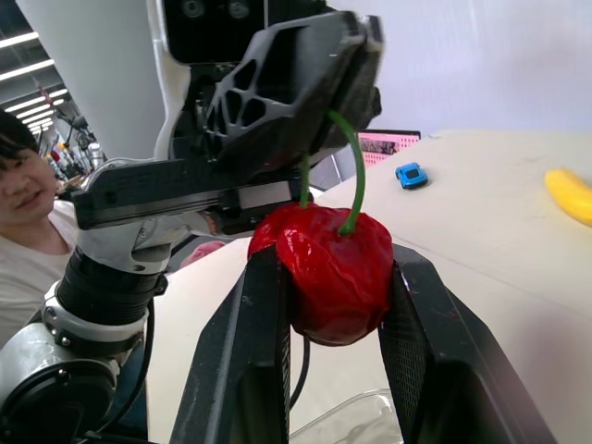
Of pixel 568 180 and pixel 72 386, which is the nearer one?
pixel 72 386

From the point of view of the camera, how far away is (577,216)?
40.6cm

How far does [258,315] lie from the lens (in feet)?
0.208

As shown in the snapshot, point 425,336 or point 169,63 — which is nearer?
point 425,336

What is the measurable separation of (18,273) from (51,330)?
0.753 m

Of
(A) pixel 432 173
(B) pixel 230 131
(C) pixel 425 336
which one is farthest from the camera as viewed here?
(A) pixel 432 173

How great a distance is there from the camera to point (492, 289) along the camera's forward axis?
1.201 feet

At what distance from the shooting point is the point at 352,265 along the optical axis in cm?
7.3

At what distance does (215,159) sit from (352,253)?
59 millimetres

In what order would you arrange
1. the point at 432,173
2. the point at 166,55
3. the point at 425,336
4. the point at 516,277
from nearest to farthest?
the point at 425,336 < the point at 166,55 < the point at 516,277 < the point at 432,173

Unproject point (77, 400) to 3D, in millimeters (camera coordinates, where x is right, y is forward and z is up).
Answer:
(-144, 233, -117)

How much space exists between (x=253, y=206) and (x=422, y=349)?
77mm

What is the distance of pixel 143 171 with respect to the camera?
0.105 metres

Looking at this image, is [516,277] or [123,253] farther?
[516,277]

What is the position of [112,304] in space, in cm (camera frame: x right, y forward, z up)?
(-12.3, 23.7, -5.5)

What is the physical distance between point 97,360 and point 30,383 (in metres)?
0.037

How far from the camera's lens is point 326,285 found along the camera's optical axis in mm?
71

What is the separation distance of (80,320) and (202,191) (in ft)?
0.601

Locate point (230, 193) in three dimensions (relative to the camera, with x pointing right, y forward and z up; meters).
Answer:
(-0.022, 0.117, 0.009)

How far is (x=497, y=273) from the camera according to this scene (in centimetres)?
38.5

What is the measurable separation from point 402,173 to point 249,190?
59.0 centimetres

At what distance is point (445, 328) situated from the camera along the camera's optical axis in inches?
2.41

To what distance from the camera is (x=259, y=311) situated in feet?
0.210
